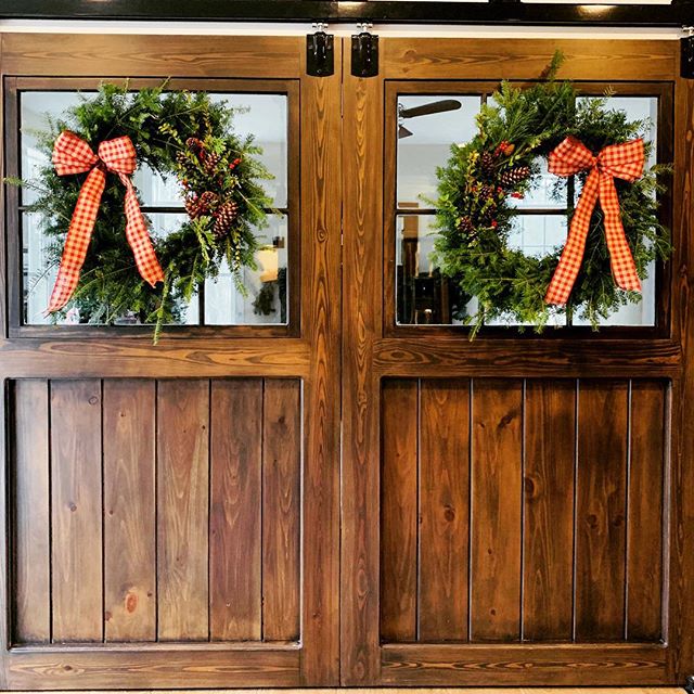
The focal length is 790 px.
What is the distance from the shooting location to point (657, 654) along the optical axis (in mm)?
2666

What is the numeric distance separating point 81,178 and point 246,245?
555 mm

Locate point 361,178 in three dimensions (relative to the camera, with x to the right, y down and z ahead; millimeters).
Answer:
(48, -552, 2574)

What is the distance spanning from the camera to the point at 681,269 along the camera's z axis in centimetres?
262

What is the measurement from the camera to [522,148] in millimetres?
2455

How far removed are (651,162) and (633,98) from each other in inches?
8.7

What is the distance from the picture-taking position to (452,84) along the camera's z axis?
258cm

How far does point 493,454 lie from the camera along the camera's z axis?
2.65 m

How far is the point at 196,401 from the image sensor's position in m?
2.62

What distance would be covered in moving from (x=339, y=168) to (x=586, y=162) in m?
0.78

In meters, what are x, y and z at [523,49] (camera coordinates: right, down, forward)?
(0.58, -0.97, 2.57)

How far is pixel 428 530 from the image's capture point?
2656mm

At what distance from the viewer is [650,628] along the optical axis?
8.82ft

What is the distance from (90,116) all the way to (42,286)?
582 millimetres

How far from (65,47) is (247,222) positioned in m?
0.81

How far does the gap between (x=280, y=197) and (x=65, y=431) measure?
1.05m

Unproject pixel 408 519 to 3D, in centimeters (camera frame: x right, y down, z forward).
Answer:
(21, 58, 265)

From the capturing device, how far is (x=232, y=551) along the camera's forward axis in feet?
8.67
